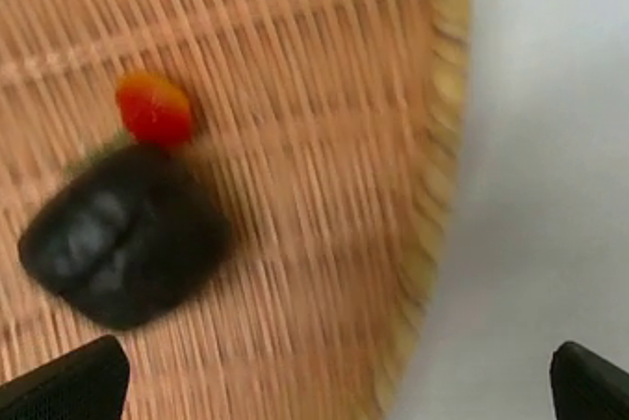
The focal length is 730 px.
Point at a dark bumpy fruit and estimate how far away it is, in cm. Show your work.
Pixel: (130, 238)
Edge pixels: (65, 300), (194, 179)
Size in pixels = sqrt((194 - 65)**2 + (300 - 179)**2) = 177 px
Actual size ~ 5.4 cm
Depth = focal length * actual size / size in pixels = 730 * 5.4 / 177 = 22.3 cm
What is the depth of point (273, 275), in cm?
25.8
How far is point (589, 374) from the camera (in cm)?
12.5
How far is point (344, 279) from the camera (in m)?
0.25
